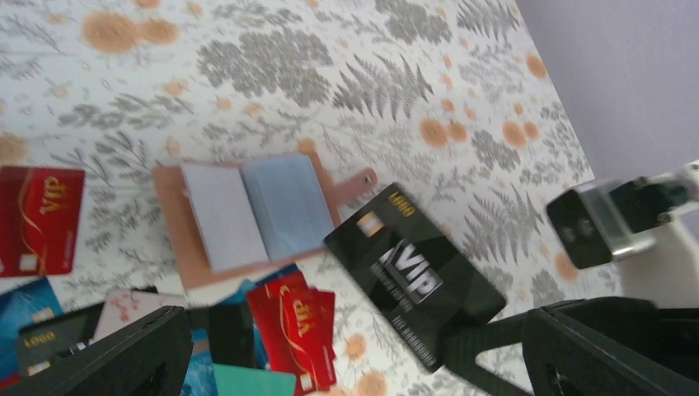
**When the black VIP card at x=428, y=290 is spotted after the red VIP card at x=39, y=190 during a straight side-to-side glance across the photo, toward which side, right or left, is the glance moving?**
Right

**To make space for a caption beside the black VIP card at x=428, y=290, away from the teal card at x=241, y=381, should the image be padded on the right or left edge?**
Right

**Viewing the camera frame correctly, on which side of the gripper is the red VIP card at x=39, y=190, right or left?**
Left

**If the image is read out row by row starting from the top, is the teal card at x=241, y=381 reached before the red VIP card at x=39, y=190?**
No

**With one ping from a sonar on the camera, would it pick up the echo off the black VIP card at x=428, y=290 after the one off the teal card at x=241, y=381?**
No

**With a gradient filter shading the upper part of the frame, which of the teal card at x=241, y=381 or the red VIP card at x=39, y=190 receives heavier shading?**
The red VIP card

